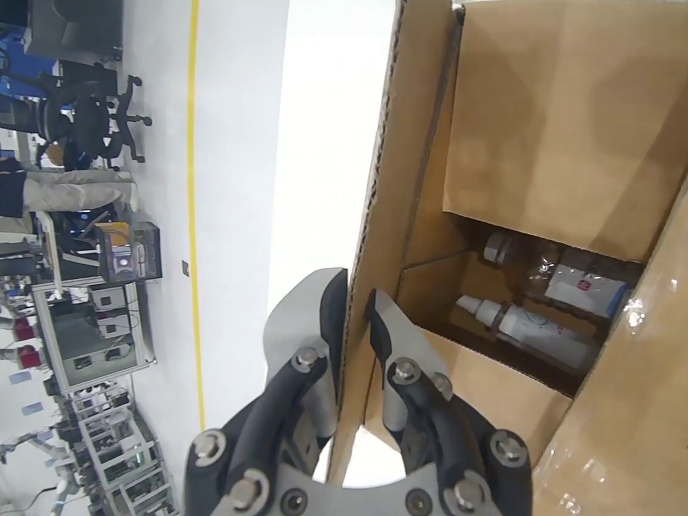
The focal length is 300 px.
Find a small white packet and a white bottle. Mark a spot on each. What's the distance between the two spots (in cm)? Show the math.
Small white packet: at (582, 287), depth ≈ 22.9 cm
White bottle: at (531, 333), depth ≈ 27.7 cm
Difference in the image plane ≈ 4.5 cm
Depth difference = 27.7 - 22.9 = 4.8 cm
Straight-line distance = √(difference in the image plane² + depth difference²) = √(4.5² + 4.8²) = 6.6 cm
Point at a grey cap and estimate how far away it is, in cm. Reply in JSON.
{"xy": [501, 249], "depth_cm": 28.6}
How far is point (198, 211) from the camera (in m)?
1.929
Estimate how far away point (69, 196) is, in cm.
219.5
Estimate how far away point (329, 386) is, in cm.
9.5
